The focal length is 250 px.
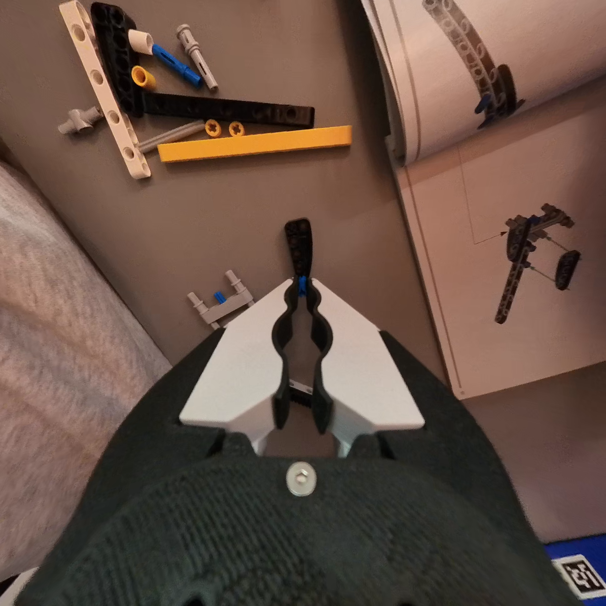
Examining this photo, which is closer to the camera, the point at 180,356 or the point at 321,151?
the point at 321,151

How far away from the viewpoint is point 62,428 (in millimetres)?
156

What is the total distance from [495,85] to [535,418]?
9.66 inches

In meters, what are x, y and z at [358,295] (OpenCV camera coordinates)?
(0.038, -0.005, 0.174)

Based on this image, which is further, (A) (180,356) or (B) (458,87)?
(A) (180,356)

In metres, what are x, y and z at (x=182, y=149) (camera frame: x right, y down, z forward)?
(-0.063, -0.081, 0.134)

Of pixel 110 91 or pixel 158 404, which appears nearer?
pixel 158 404

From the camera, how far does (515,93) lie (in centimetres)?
10.3

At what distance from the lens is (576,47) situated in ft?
0.31

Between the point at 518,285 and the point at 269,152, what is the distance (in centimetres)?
17.3

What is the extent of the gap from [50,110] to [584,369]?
1.252 ft

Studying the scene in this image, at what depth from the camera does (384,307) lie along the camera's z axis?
0.580 ft

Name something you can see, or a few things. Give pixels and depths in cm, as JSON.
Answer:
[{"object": "table", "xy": [229, 203], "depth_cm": 15.2}, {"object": "small grey sub-build", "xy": [220, 305], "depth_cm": 17.3}, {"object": "white beam", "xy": [104, 89], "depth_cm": 12.4}, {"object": "short black beam", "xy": [299, 246], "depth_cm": 15.2}, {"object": "manual", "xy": [491, 295], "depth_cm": 16.7}, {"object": "yellow beam", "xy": [255, 143], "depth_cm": 13.2}]

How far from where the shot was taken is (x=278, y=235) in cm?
15.9

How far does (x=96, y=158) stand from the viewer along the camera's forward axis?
5.65 inches

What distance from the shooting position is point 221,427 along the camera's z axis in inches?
2.48

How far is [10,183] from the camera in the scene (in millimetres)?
139

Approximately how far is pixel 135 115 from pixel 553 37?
0.18m
